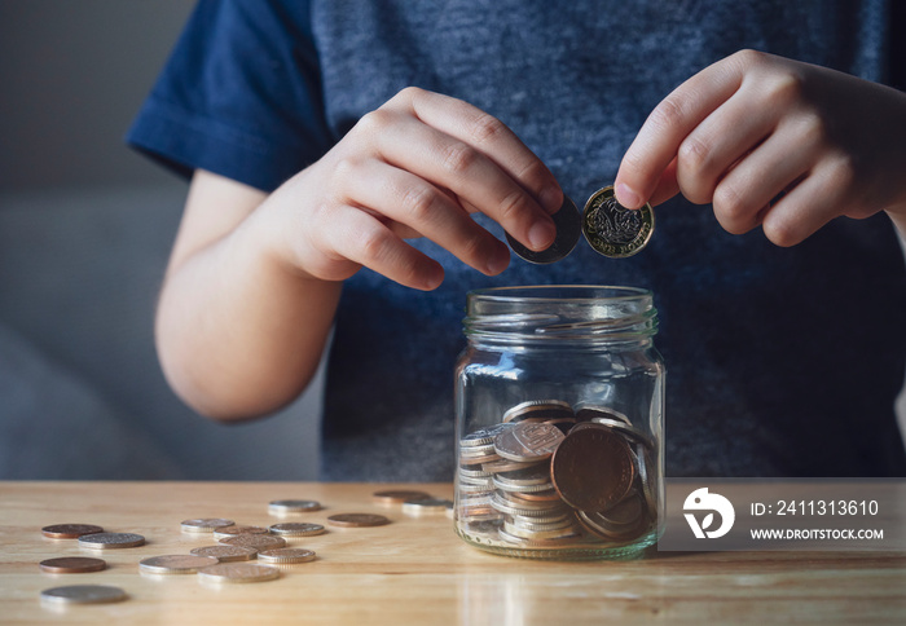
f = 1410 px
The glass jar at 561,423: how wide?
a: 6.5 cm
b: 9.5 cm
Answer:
a
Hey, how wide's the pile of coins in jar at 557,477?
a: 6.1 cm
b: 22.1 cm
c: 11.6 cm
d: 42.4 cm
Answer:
a
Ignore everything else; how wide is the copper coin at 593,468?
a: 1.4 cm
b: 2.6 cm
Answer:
b
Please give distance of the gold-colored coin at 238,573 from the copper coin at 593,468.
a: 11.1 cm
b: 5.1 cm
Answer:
a
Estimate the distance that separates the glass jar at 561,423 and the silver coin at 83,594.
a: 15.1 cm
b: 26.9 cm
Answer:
a
